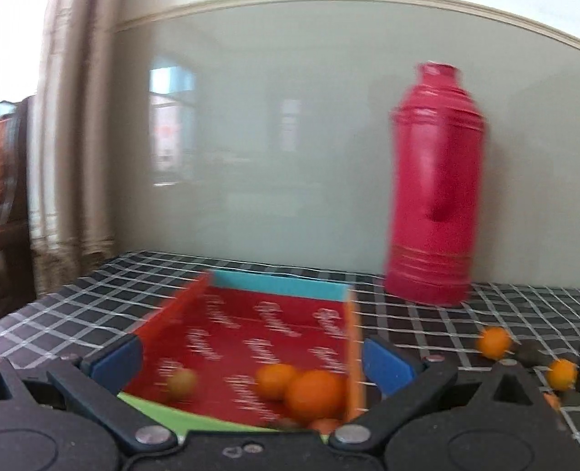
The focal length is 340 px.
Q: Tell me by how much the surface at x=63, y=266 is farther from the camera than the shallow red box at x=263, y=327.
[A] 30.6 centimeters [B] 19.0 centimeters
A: B
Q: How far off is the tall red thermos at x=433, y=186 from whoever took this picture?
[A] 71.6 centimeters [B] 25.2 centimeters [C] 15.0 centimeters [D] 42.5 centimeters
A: D
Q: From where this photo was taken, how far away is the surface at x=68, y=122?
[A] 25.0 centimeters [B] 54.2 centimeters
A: B
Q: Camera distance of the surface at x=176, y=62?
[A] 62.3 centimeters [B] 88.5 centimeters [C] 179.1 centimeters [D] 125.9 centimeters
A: A
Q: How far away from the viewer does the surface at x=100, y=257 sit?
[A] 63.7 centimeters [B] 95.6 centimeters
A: A
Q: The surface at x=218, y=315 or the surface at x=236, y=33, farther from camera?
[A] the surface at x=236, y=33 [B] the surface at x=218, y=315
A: A
